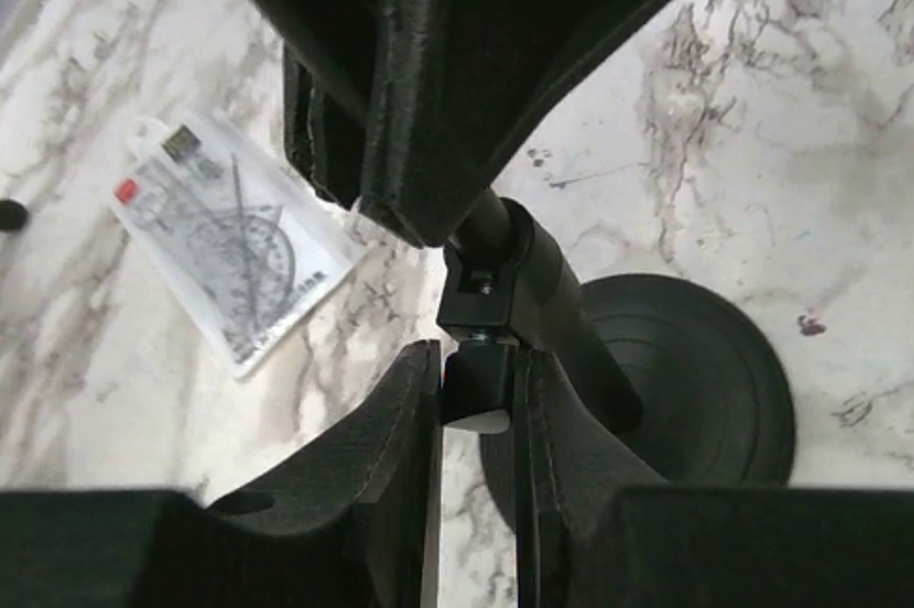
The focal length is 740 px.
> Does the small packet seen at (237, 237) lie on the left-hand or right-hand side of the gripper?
Left.
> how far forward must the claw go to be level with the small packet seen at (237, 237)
Roughly 17.0 cm.
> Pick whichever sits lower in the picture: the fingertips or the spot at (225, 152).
The fingertips.
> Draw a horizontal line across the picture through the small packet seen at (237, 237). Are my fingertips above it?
No.
